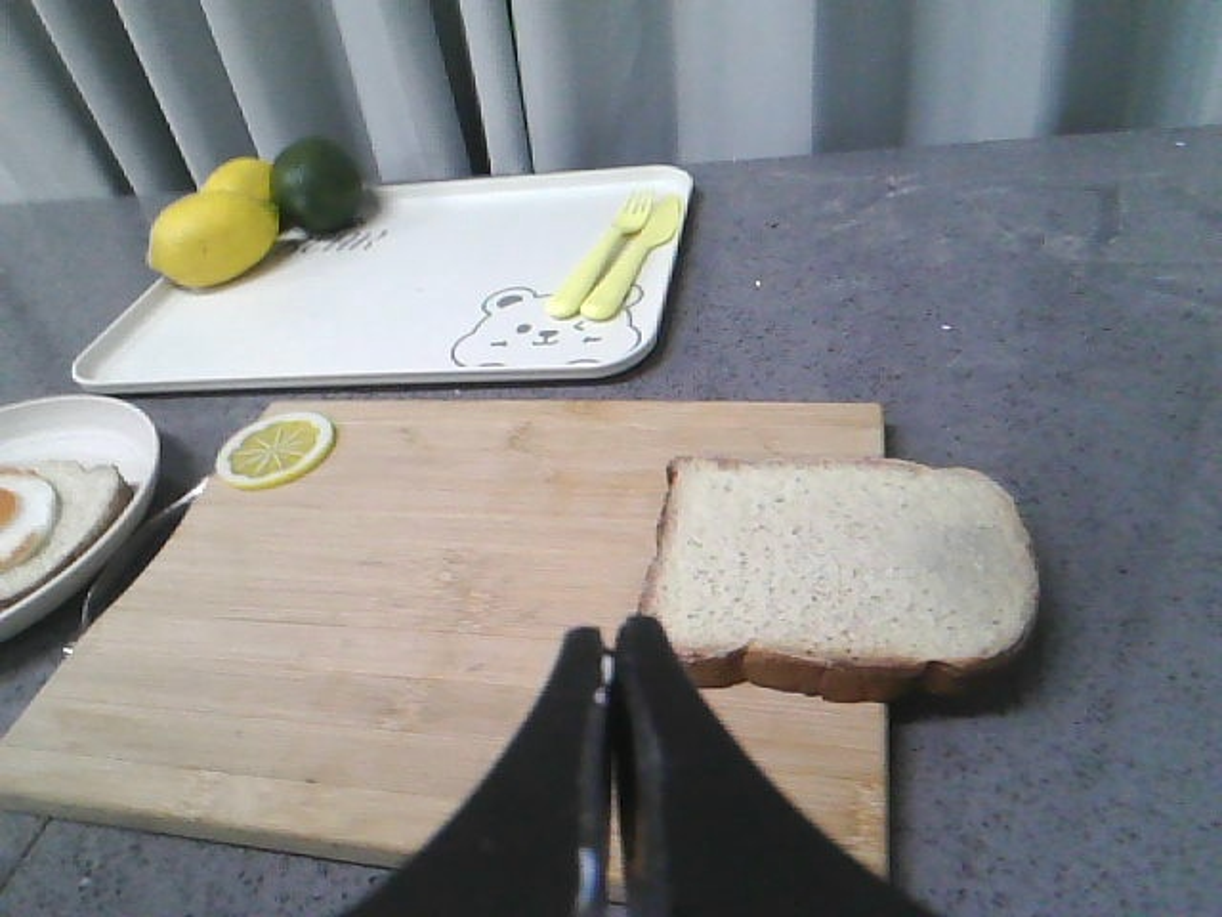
Input: In the real world, how wide is the top bread slice at column 860, row 577? Tell me briefly.
Output: My estimate is 13.6 centimetres.
